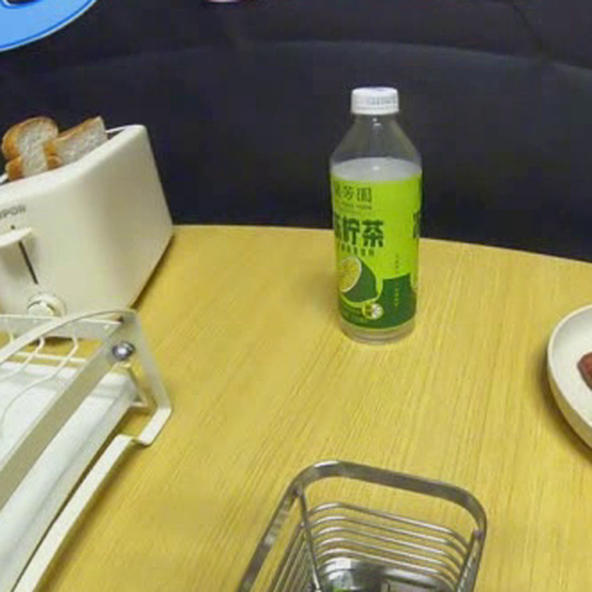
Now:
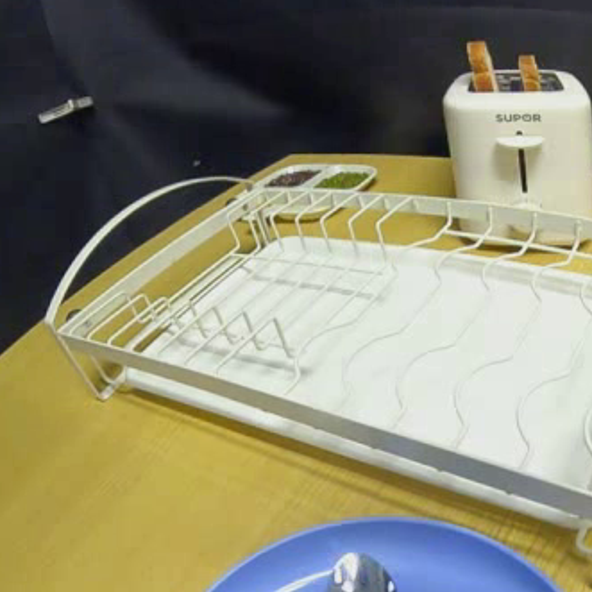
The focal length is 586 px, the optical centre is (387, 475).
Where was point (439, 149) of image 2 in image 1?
hidden
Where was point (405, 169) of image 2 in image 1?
hidden
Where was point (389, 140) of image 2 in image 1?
hidden
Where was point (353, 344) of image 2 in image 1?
out of view
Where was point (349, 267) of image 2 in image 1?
out of view
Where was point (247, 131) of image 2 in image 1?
out of view
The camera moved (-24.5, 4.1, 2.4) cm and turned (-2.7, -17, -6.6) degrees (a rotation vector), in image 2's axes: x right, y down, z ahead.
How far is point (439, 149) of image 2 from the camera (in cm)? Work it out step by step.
Same point in image 1: hidden, so can't triangulate
Estimated depth ≈ 67.5 cm
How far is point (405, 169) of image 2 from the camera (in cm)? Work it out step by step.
Same point in image 1: hidden, so can't triangulate
Estimated depth ≈ 62.4 cm
